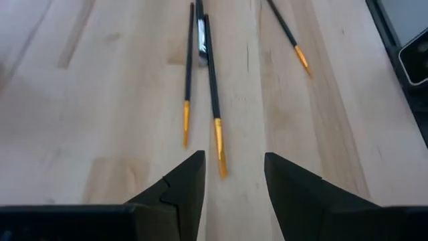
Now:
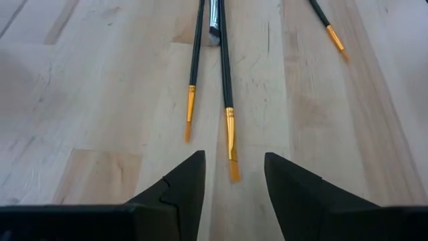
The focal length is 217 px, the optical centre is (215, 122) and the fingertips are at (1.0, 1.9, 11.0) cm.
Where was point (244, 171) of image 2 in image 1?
[230, 170]
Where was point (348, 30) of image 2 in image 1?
[311, 48]
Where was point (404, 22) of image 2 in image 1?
[357, 42]
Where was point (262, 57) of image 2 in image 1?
[243, 75]
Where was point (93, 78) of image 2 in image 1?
[104, 98]
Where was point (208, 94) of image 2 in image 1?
[200, 107]
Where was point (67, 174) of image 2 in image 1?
[90, 179]
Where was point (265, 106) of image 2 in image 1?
[246, 116]
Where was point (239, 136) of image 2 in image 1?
[226, 141]
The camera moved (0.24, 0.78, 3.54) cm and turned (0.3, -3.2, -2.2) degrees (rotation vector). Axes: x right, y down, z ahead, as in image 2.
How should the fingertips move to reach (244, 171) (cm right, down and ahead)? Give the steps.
Match in image 1: (230, 170)
Lens distortion: small
Corrected for the turn = (230, 170) rotated by (-0.3, 3.2, 2.2) degrees = (240, 172)
Disparity in x = 240 - 244 = -4 px, too small to triangulate
Depth by eye: about 12.8 cm
Right of the camera = (x - centre x) * depth / focal length = (244 - 215) * 12.8 / 217 = 1.7 cm
Down from the camera = (y - centre y) * depth / focal length = (171 - 122) * 12.8 / 217 = 2.9 cm
Offset = (right, down, depth) - fingertips = (1.7, 2.9, 12.8) - (1.0, 1.9, 11.0) = (0.7, 1.0, 1.8) cm
Between the fingers? maybe
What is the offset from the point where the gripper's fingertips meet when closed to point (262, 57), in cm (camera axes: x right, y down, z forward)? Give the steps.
Match in image 1: (243, 75)
Lens distortion: small
Corrected for the turn = (243, 75) rotated by (-0.3, 3.2, 2.2) degrees = (257, 77)
Disparity in y = 77 - 57 = 20 px
Pixels from centre = 77 - 122 = -45 px
Depth = (focal length * move down - pixels from centre * move ahead) / disparity = (217 * 0.78 - (-45) * 3.54) / 20 = (169.26 - (-159.3)) / 20 = 328.56 / 20 = 16.4 cm
Right of the camera = (x - centre x) * depth / focal length = (262 - 215) * 16.4 / 217 = 3.6 cm
Down from the camera = (y - centre y) * depth / focal length = (57 - 122) * 16.4 / 217 = -4.9 cm
Offset = (right, down, depth) - fingertips = (3.6, -4.9, 16.4) - (1.0, 1.9, 11.0) = (2.6, -6.8, 5.4) cm
Between the fingers? no
